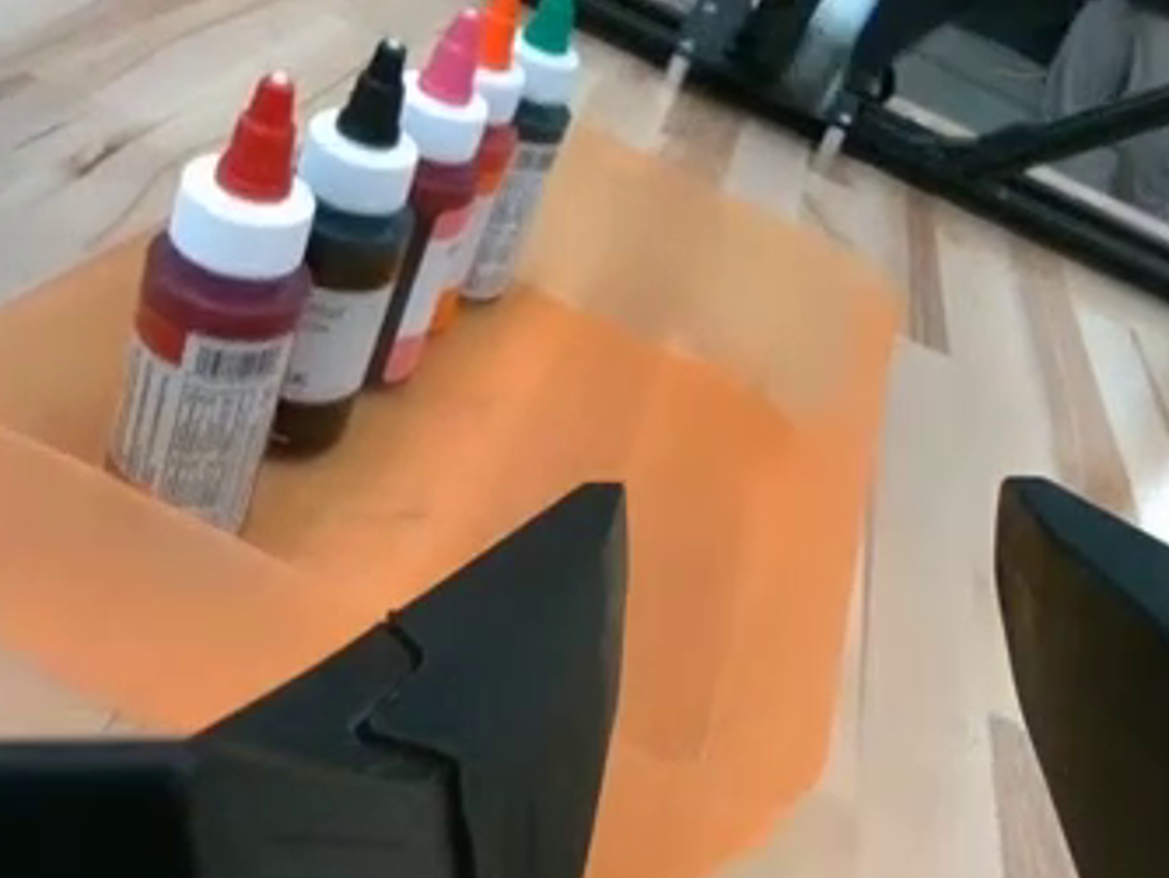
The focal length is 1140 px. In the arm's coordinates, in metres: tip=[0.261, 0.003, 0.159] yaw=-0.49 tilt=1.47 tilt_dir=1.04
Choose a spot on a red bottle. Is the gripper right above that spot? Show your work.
Red bottle: at (442, 113)
Spot straight below the gripper: below the picture
Offset right in the picture: about -0.073 m
Offset up in the picture: about 0.215 m
Picture right, in the arm's axes = (cos(yaw), sin(yaw)) = (cos(-0.49), sin(-0.49)) = (0.882, -0.471)
Picture up, in the arm's axes = (-sin(yaw), cos(yaw)) = (0.471, 0.882)
Move = offset right * picture right + offset up * picture up = -0.073 * (0.882, -0.471) + 0.215 * (0.471, 0.882) = (0.037, 0.224) m
Goal = tip + move = (0.261, 0.003) + (0.037, 0.224) = (0.298, 0.227) m
Distance to move = sqrt(0.037^2 + 0.224^2) = 0.227 m
Lined up (within 0.02 m)? 0.227 >= 0.02, so no
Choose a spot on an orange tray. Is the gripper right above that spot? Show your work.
Orange tray: at (677, 365)
Spot straight below the gripper: below the picture
Offset right in the picture: about 0.032 m
Offset up in the picture: about 0.307 m
Picture right, in the arm's axes = (cos(yaw), sin(yaw)) = (cos(-0.49), sin(-0.49)) = (0.882, -0.471)
Picture up, in the arm's axes = (-sin(yaw), cos(yaw)) = (0.471, 0.882)
Move = offset right * picture right + offset up * picture up = 0.032 * (0.882, -0.471) + 0.307 * (0.471, 0.882) = (0.173, 0.256) m
Goal = tip + move = (0.261, 0.003) + (0.173, 0.256) = (0.434, 0.259) m
Distance to move = sqrt(0.173^2 + 0.256^2) = 0.309 m
Lined up (within 0.02 m)? 0.309 >= 0.02, so no
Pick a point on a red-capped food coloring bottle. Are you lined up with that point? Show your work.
Red-capped food coloring bottle: at (225, 271)
Spot straight below the gripper: below the picture
Offset right in the picture: about -0.093 m
Offset up in the picture: about 0.128 m
Picture right, in the arm's axes = (cos(yaw), sin(yaw)) = (cos(-0.49), sin(-0.49)) = (0.882, -0.471)
Picture up, in the arm's axes = (-sin(yaw), cos(yaw)) = (0.471, 0.882)
Move = offset right * picture right + offset up * picture up = -0.093 * (0.882, -0.471) + 0.128 * (0.471, 0.882) = (-0.022, 0.157) m
Goal = tip + move = (0.261, 0.003) + (-0.022, 0.157) = (0.239, 0.160) m
Distance to move = sqrt((-0.022)^2 + 0.157^2) = 0.159 m
Lined up (within 0.02 m)? 0.159 >= 0.02, so no
